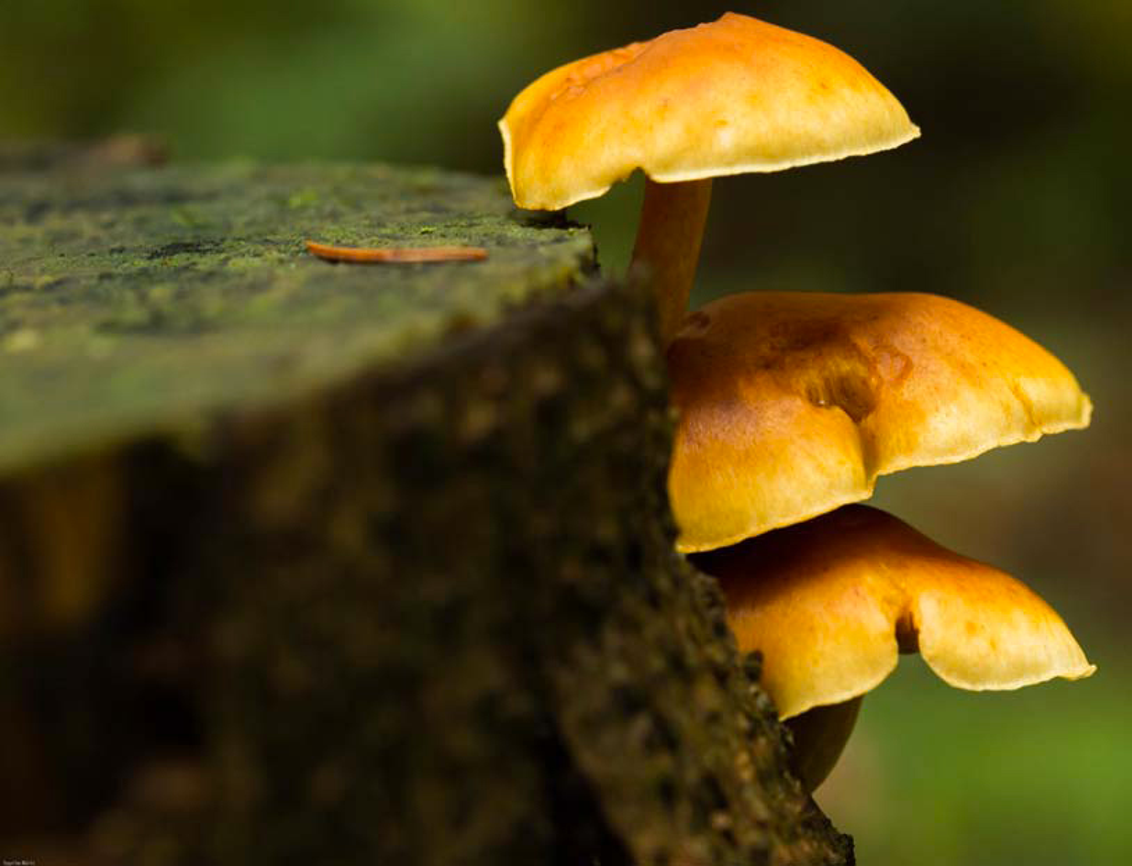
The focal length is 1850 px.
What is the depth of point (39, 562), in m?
0.127
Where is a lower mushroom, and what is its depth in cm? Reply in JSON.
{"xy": [876, 616], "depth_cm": 17.8}
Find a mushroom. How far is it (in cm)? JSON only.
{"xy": [691, 129], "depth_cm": 17.1}
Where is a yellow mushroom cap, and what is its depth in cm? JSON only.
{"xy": [843, 401], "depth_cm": 18.6}
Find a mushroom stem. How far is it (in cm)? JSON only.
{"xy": [670, 245], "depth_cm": 19.9}
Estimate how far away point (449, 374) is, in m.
0.139
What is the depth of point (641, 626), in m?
0.157
